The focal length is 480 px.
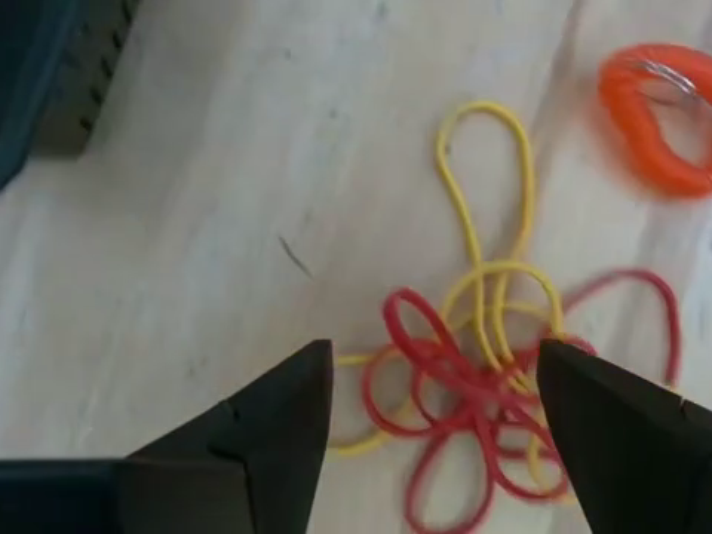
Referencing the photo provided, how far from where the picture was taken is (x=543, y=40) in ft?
0.518

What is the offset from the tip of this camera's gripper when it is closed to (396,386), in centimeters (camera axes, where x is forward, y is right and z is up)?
(3.9, -0.5, -1.7)

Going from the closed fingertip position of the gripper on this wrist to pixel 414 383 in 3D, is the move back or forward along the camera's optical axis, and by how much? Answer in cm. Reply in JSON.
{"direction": "forward", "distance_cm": 3.8}

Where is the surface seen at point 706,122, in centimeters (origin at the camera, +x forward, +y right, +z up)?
(16.3, 12.6, 5.2)

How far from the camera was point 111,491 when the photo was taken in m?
0.037

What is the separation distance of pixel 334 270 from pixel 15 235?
0.281 ft

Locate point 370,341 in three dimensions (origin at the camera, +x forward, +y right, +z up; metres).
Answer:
(0.147, 0.005, -0.023)

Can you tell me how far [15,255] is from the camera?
0.134 metres

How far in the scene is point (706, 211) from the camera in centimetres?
16.6

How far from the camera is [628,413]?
0.228 ft

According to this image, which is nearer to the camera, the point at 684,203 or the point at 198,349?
the point at 198,349

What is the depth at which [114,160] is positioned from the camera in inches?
5.42

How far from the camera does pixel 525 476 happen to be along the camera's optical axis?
15.2 cm

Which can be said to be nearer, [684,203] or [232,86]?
[232,86]

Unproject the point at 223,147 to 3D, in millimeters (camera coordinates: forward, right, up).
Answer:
(142, -38, 35)

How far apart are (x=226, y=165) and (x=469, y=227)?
0.249ft

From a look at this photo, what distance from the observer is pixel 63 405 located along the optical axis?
135 millimetres

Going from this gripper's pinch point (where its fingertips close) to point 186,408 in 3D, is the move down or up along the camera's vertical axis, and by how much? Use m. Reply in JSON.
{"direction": "down", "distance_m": 0.020}

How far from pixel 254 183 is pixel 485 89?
80 mm

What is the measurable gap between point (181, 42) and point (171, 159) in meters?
0.034

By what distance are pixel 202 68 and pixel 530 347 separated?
131mm

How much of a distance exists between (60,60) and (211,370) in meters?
0.086

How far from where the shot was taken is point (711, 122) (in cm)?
16.3

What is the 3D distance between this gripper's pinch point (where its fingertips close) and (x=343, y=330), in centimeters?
4.3
